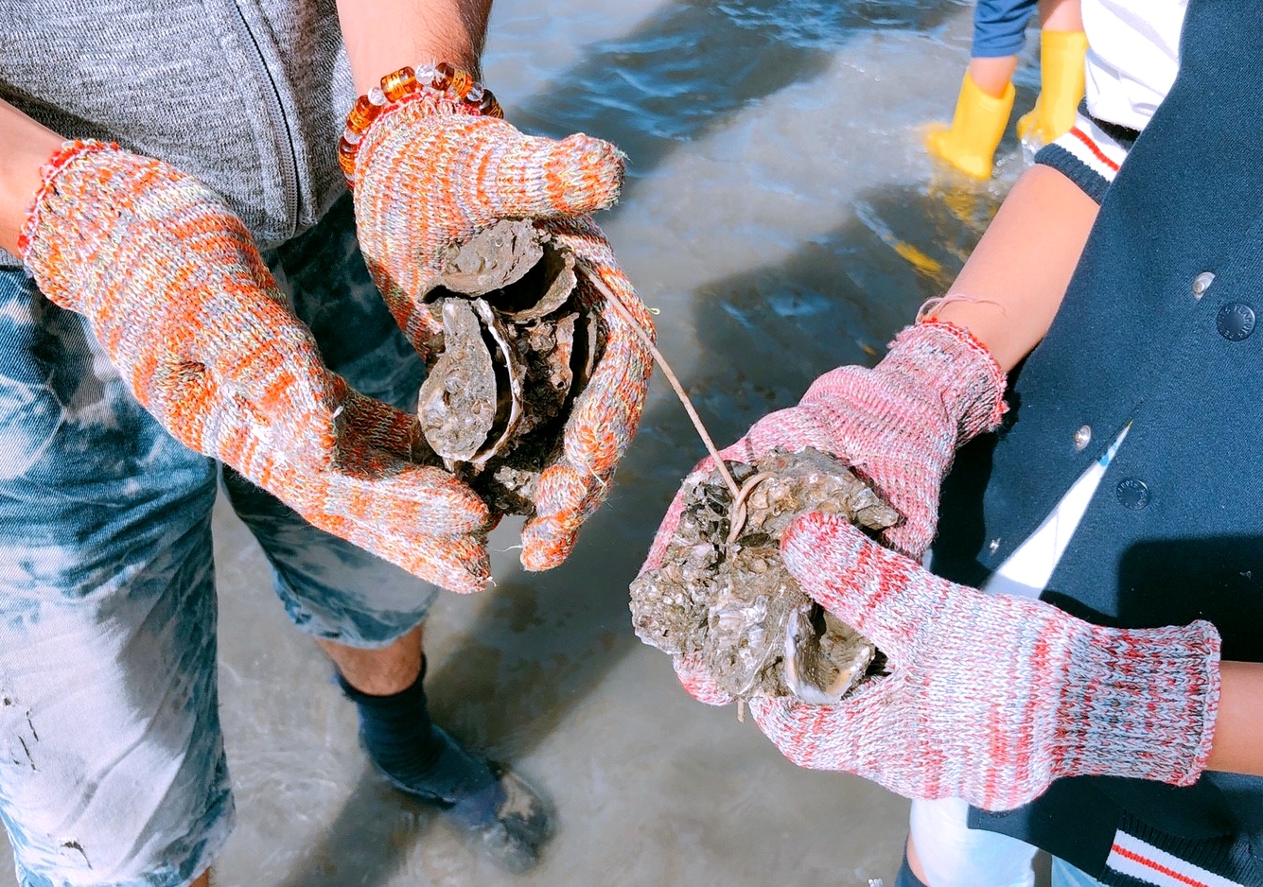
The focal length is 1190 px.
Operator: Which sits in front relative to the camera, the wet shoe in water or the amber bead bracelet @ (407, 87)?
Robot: amber bead bracelet
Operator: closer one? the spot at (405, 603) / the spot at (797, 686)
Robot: spot at (797, 686)
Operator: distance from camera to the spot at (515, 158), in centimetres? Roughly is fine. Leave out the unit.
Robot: 50
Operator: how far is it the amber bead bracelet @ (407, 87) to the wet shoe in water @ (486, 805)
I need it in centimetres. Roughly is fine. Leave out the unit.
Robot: 52
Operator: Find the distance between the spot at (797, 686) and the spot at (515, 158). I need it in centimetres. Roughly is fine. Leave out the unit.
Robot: 25
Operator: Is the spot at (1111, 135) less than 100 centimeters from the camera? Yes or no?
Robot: Yes.
